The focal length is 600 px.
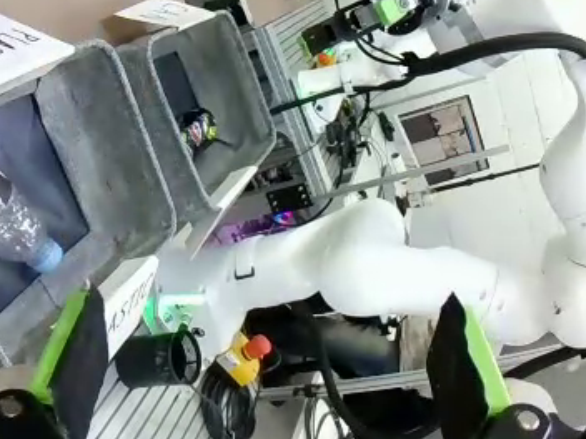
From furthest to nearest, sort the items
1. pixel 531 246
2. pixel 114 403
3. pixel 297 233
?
pixel 531 246 > pixel 297 233 > pixel 114 403

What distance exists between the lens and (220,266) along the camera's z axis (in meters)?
0.932

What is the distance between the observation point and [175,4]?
2.588 feet

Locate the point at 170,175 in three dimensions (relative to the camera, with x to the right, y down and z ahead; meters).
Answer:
(-0.139, -0.050, 0.677)

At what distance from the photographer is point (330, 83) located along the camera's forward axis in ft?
6.531

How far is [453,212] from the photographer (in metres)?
3.693

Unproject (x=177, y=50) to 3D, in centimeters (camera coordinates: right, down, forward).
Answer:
(-17.3, -25.5, 87.6)

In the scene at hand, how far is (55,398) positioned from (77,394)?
0.043ft

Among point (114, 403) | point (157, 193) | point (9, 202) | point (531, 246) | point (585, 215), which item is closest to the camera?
point (9, 202)

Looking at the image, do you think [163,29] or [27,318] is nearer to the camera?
[27,318]

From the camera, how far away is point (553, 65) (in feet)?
10.364

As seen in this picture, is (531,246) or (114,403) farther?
(531,246)

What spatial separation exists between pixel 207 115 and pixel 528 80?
287.5cm

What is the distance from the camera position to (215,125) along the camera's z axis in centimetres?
93.4

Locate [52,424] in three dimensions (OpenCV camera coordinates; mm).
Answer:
(-40, 36, 95)

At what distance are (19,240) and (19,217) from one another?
0.92 inches

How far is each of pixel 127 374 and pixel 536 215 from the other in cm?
327.1

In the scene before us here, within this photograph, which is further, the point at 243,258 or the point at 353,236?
the point at 243,258

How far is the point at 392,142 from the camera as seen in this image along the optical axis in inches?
110.56

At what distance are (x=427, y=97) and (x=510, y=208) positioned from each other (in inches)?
45.09

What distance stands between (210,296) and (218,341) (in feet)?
0.309

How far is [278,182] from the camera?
2.166 metres

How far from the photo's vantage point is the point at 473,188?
359.5 centimetres
